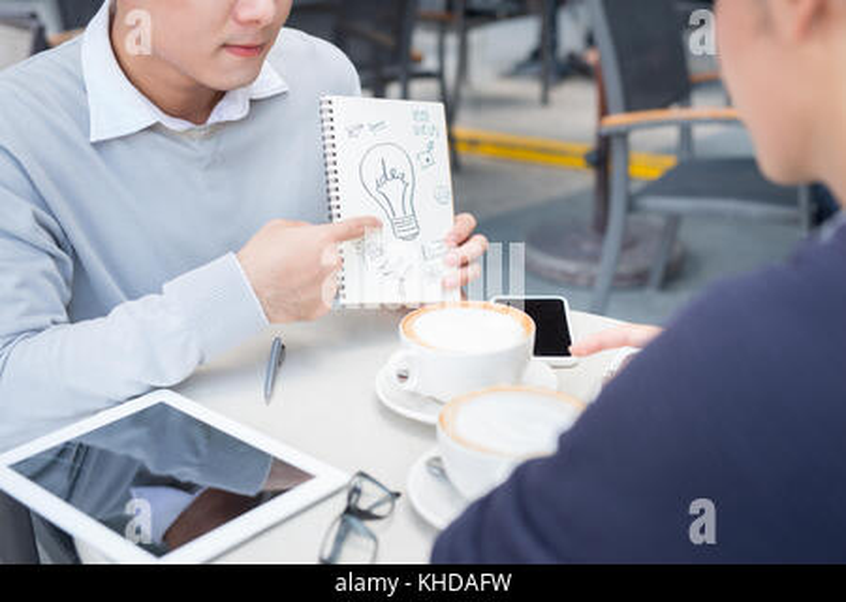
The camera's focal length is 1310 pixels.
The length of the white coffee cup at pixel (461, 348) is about 12 cm.
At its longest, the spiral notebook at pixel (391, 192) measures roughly 20 cm.
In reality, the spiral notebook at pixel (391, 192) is 12 cm wide.
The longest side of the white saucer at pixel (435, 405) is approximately 16 cm.
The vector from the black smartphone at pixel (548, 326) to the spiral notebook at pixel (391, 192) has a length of 20 cm.
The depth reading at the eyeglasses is 99 cm.
